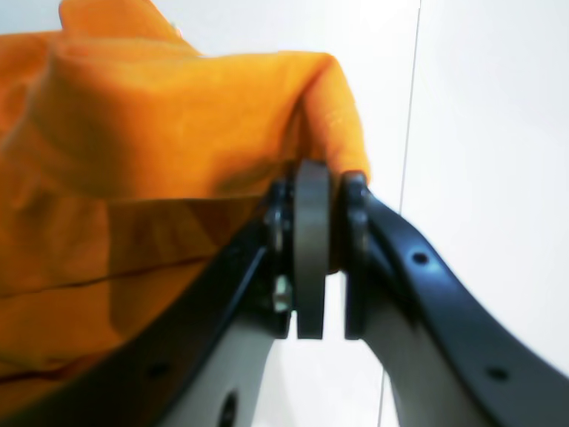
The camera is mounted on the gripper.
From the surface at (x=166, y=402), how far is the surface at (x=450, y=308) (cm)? about 4.6 cm
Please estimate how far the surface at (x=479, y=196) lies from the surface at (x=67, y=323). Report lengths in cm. about 29.2 cm
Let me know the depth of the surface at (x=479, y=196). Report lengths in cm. about 30.3 cm
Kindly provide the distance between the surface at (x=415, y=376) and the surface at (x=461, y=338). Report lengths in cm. about 1.4 cm
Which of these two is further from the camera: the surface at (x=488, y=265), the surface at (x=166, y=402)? the surface at (x=488, y=265)
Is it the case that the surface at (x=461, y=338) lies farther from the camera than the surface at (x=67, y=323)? no
